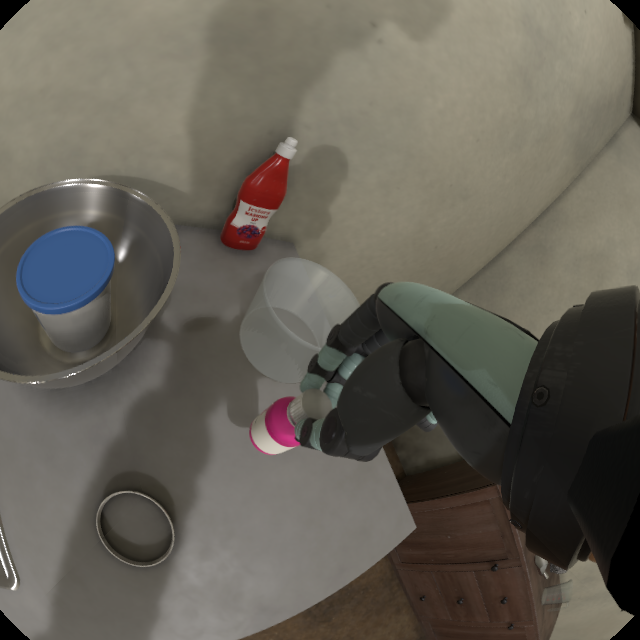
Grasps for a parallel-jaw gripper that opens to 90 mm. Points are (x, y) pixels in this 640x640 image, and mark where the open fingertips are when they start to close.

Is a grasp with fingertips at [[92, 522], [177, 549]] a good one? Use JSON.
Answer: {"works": true}

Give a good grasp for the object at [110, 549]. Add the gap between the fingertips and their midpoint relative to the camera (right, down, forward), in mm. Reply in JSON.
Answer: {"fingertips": [[99, 499], [174, 553]], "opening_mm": 90, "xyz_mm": [-179, 202, 148]}

